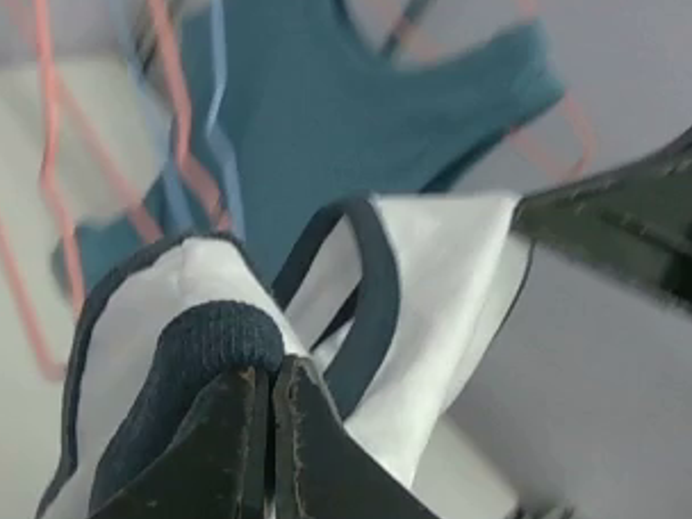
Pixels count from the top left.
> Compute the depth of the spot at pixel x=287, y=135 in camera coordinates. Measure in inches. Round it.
30 in or so.
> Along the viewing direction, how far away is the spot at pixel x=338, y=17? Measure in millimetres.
721 mm.
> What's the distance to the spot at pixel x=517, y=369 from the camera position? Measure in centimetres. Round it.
I'd estimate 94 cm.
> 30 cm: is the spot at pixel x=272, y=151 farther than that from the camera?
Yes.
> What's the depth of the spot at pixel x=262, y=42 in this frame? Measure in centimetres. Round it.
Somewhere near 78 cm.
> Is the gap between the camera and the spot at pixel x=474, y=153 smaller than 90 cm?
Yes.
